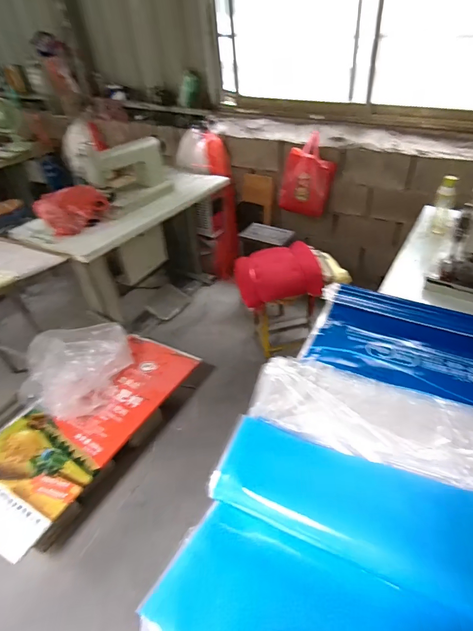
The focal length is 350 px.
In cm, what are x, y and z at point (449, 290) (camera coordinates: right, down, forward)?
(84.4, -9.5, 128.0)

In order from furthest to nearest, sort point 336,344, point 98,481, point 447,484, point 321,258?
1. point 321,258
2. point 98,481
3. point 336,344
4. point 447,484

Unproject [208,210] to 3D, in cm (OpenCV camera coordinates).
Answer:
(-16.4, -72.5, 249.8)

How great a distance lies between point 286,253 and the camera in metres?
1.91

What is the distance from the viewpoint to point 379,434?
2.406ft

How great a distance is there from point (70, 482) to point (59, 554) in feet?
0.99

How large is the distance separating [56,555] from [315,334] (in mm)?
1341

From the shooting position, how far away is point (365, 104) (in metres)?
2.06

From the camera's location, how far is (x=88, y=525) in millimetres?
1496

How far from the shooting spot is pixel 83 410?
1.60 m

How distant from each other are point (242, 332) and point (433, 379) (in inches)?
60.86

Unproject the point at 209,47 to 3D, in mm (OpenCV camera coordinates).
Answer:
(-143, -1724, 2346)

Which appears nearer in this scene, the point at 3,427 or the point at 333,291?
the point at 333,291

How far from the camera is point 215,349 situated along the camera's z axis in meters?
2.26

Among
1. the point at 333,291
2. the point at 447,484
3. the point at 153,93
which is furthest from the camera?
the point at 153,93

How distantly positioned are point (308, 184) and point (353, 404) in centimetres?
170.3

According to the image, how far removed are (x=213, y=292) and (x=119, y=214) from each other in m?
0.88

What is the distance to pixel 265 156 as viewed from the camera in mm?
2380

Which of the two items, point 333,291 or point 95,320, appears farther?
point 95,320

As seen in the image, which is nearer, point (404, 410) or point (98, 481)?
point (404, 410)

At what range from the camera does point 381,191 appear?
2134mm

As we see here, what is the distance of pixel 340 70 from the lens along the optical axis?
206.3 centimetres

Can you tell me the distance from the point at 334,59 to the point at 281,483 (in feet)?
7.72
